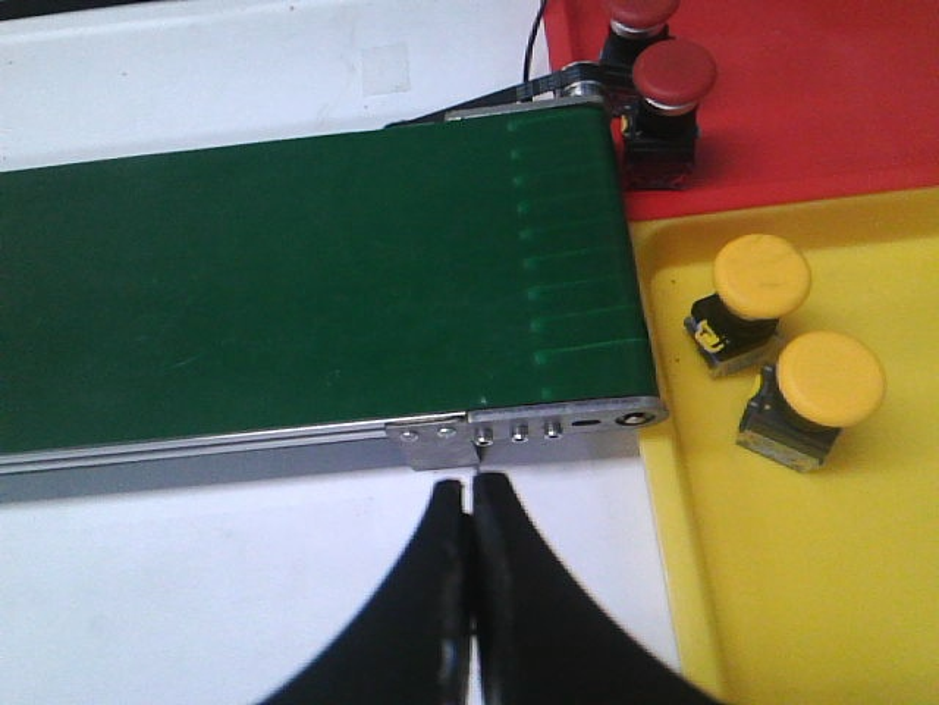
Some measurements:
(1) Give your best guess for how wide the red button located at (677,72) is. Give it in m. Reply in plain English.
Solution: Maybe 0.037 m.
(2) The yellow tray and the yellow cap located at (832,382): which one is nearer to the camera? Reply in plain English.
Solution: The yellow cap is closest.
